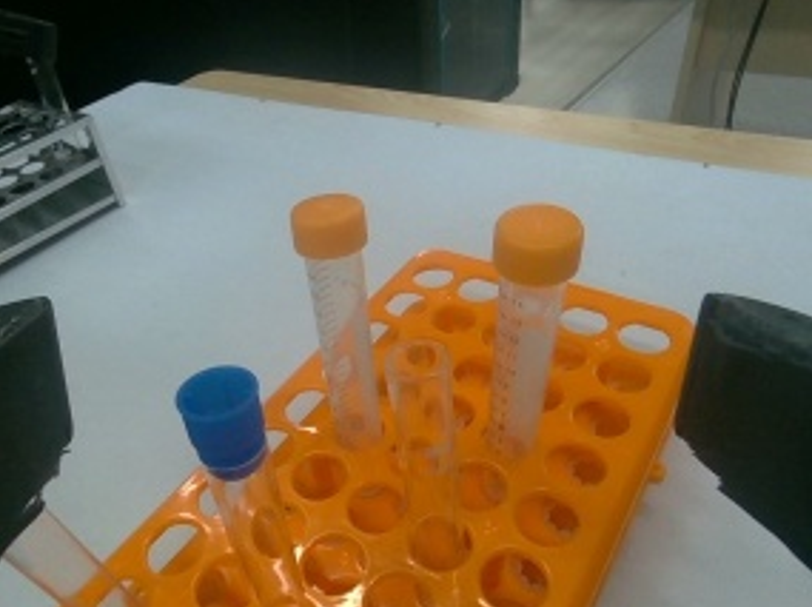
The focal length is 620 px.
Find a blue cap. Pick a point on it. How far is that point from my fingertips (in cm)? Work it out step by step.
Where the fingertips would meet: at (375, 358), depth ~ 11.2 cm
Blue cap: at (232, 474), depth ~ 12.5 cm
Forward = object depth - fingertip depth = 12.5 - 11.2 = 1.3 cm
Right of the fingertips ~ -2.8 cm
Down from the fingertips ~ 2.4 cm
Distance = sqrt(forward**2 + right**2 + down**2) = sqrt(1.3**2 + (-2.8)**2 + 2.4**2) = 3.9 cm
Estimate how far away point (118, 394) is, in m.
0.320
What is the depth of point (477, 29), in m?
1.801
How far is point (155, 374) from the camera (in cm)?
32.7
